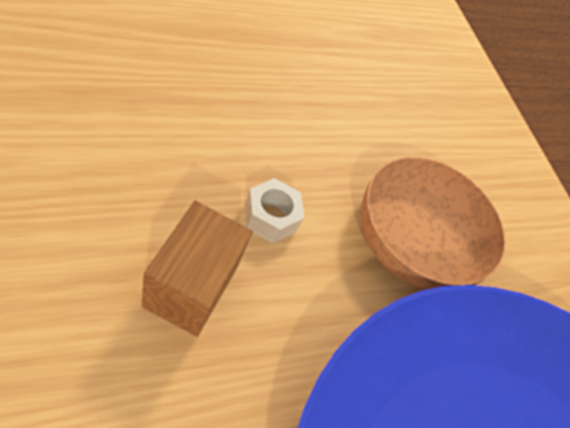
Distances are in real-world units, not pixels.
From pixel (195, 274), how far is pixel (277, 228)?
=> around 2.9 inches
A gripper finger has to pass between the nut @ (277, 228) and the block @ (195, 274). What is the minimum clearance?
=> around 1.1 inches
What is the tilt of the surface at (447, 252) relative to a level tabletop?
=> around 0°
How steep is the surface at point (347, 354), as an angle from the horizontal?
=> around 41°
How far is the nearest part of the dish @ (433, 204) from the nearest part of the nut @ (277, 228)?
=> around 1.6 inches
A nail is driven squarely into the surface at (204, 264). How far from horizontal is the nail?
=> around 90°
